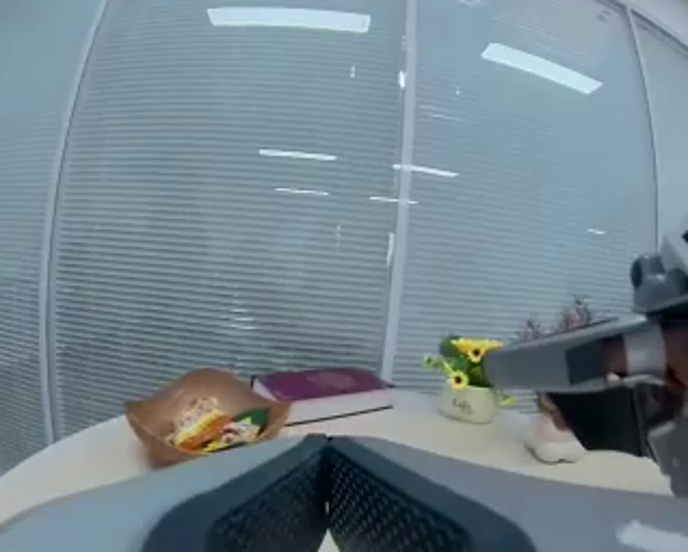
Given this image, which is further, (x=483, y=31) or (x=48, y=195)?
(x=483, y=31)

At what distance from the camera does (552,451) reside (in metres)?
0.461

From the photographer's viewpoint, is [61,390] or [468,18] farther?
[468,18]

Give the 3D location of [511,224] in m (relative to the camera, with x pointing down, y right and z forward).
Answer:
(-0.162, 0.525, 0.966)

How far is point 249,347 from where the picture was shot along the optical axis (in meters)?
0.900

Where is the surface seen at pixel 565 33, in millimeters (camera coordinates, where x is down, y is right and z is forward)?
(-958, 895, 996)

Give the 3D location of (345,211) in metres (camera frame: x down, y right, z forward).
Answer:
(-0.187, 0.004, 0.926)

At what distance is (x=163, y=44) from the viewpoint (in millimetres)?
856

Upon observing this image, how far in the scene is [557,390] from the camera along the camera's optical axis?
16.7cm

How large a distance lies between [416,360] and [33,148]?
1440 millimetres

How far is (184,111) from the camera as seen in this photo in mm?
872

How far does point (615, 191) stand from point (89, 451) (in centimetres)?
162.7

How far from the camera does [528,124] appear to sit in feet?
3.188

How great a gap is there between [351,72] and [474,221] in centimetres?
59.5

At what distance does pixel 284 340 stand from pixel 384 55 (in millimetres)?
942

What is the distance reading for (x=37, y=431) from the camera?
798 mm

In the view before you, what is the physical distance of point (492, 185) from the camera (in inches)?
37.70

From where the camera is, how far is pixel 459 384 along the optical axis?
0.607m

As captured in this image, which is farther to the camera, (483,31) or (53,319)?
(483,31)

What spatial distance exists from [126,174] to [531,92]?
135.7 cm

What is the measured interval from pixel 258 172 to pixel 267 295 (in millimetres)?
358
